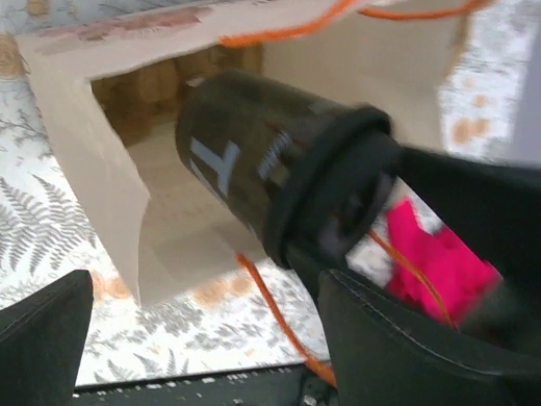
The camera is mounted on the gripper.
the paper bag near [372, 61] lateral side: right
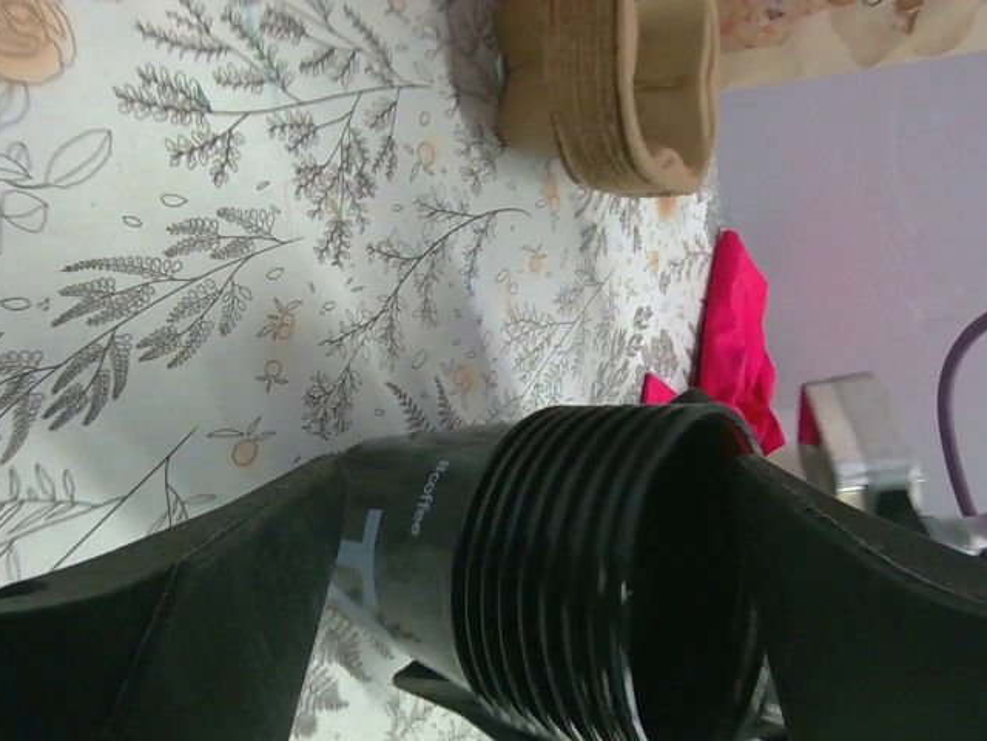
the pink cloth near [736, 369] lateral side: right
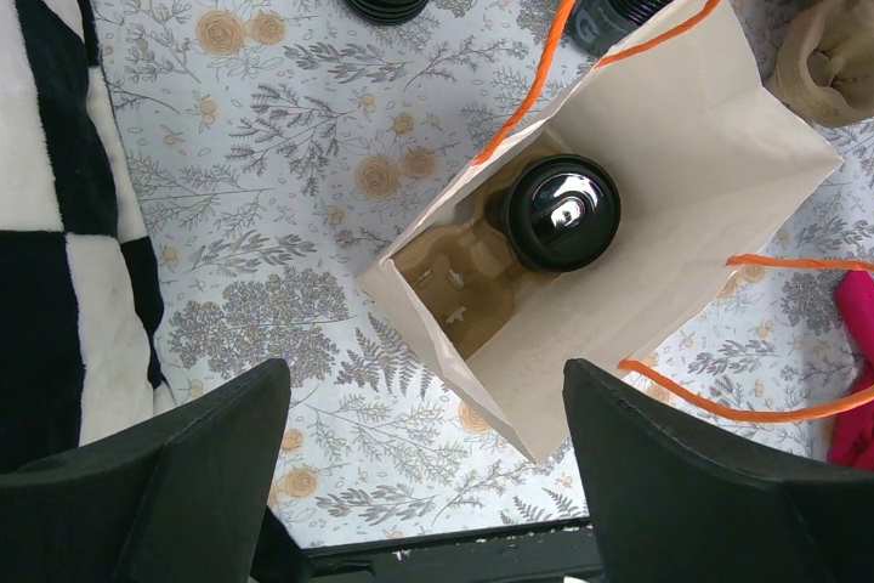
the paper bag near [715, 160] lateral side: right
